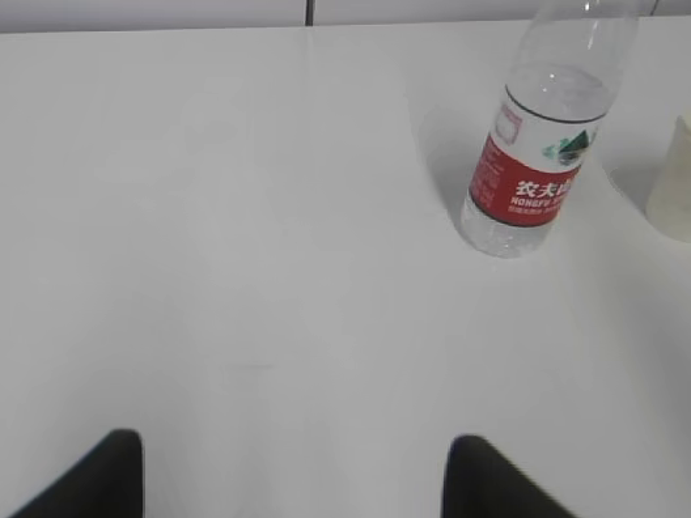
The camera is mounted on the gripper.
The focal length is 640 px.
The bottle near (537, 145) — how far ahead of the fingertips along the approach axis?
Approx. 30.9 centimeters.
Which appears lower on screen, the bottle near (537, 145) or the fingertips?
The fingertips.
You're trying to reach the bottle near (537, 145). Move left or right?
Right.
